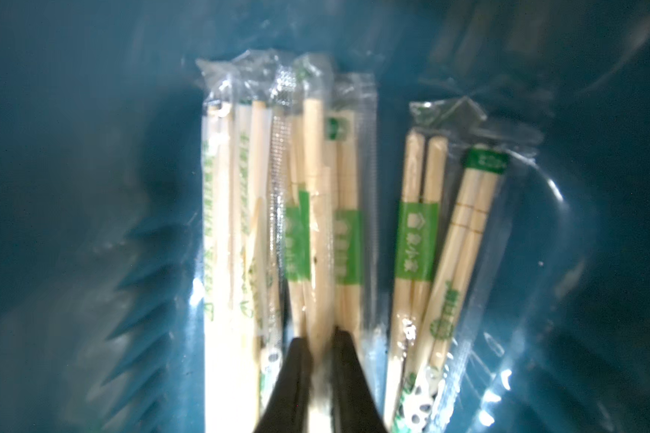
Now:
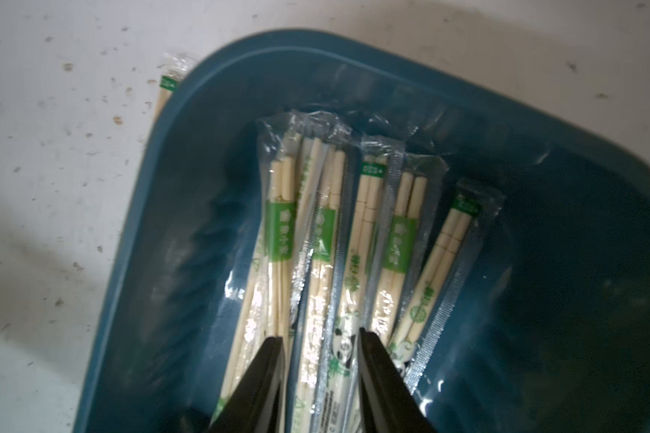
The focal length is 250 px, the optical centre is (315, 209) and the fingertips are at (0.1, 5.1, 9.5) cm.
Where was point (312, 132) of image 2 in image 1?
[245, 93]
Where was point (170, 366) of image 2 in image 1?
out of view
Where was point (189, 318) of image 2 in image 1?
[146, 388]
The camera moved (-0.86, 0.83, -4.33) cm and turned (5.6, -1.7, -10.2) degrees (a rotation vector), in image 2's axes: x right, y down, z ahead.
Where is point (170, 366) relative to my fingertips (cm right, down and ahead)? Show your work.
Match in image 1: out of view, so can't triangulate
Depth ≈ 13.7 cm
Right of the camera ≈ -8.0 cm
Down from the camera ≈ 8.0 cm
From the fingertips = (right, down, depth) - fingertips = (-8.0, 8.0, 13.7) - (0.1, 5.1, 9.5) = (-8.1, 2.9, 4.2) cm
Between the fingers? no
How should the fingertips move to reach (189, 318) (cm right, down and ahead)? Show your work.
Match in image 1: (146, 388)
Lens distortion: small
Without the rotation = (146, 388) rotated by (-5.6, 1.7, 10.2) degrees = (113, 388)
Shift in x = 113 - 189 = -76 px
Pixels from centre = 113 - 315 = -202 px
Depth = (focal length × move right - pixels from centre × move ahead) / shift = (250 × (-0.86) - (-202) × (-4.33)) / (-76) = (-215 - 874.66) / (-76) = -1089.66 / (-76) = 14.3 cm
Right of the camera ≈ -7.2 cm
Down from the camera ≈ 5.8 cm
From the fingertips = (right, down, depth) - fingertips = (-7.2, 5.8, 14.3) - (0.1, 5.1, 9.5) = (-7.3, 0.7, 4.8) cm
Between the fingers? no
